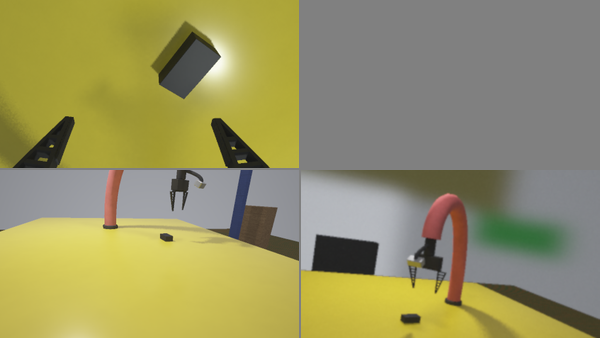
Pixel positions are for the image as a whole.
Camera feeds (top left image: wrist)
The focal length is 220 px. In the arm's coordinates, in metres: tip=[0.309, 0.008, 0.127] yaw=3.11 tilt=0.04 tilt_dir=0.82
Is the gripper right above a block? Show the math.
Block: at (188, 66)
Where the gripper would land: (146, 42)
Offset right in the picture ≈ 0.046 m
Offset up in the picture ≈ -0.017 m
Picture right, in the arm's axes = (cos(yaw), sin(yaw)) = (cos(3.11), sin(3.11)) = (-1.000, 0.032)
Picture up, in the arm's axes = (-sin(yaw), cos(yaw)) = (-0.032, -1.000)
Move = offset right × picture right + offset up × picture up = 0.046 × (-1.000, 0.032) + (-0.017) × (-0.032, -1.000) = (-0.045, 0.018) m
Goal = tip + move = (0.309, 0.008) + (-0.045, 0.018) = (0.264, 0.026) m
Distance to move = √((-0.045)² + 0.018²) = 0.048 m
Lined up (within 0.02 m)? 0.048 ≥ 0.02, so no
